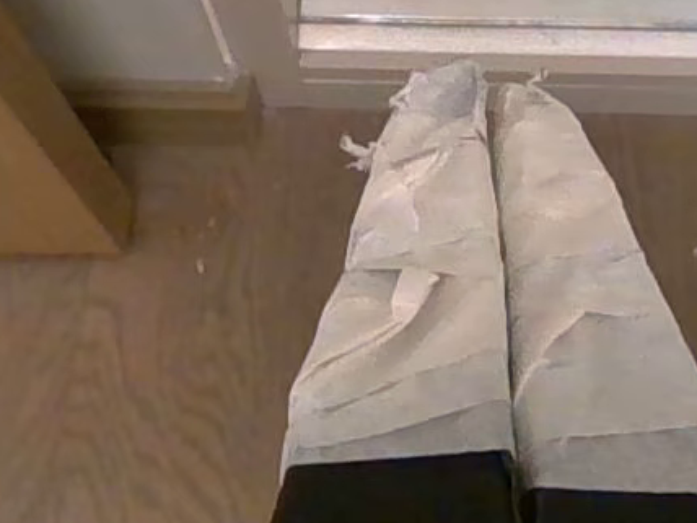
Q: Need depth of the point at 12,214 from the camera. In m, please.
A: 0.687 metres
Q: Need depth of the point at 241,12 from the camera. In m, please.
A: 0.678 metres
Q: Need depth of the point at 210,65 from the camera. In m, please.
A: 0.735 metres
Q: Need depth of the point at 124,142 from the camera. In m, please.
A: 0.811 metres
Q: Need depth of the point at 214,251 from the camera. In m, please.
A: 0.781 metres
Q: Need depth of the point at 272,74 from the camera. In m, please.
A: 0.769 metres
